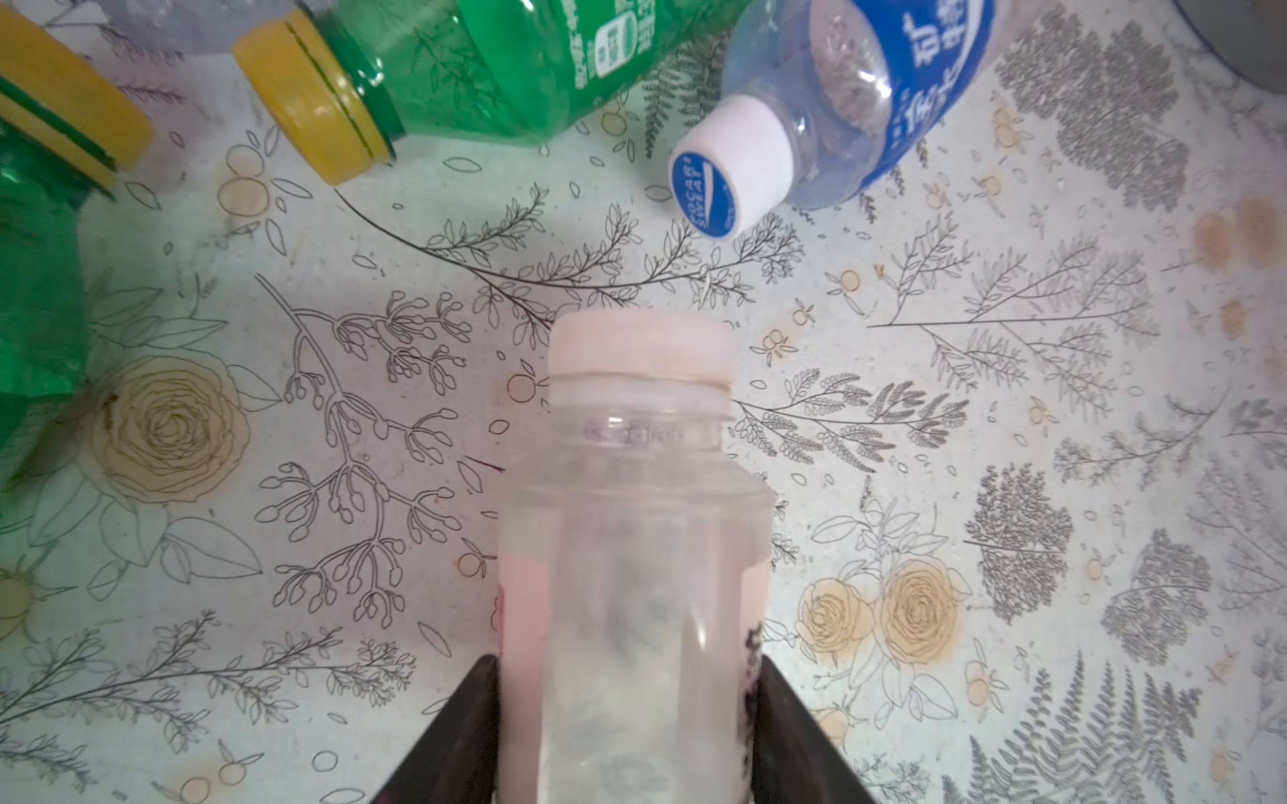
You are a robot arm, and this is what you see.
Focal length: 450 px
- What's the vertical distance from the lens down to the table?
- It's 152 millimetres up.
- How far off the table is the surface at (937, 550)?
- It's 0 millimetres up.
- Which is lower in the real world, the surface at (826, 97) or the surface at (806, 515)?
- It's the surface at (806, 515).
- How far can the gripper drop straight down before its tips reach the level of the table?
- The drop is 58 millimetres.
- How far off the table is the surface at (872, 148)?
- Its height is 50 millimetres.
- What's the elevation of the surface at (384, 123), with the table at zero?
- Its height is 38 millimetres.
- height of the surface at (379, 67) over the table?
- Its height is 43 millimetres.
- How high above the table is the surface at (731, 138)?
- It's 44 millimetres up.
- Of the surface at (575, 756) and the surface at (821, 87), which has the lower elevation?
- The surface at (821, 87) is lower.
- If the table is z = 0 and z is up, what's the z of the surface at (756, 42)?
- It's 38 millimetres up.
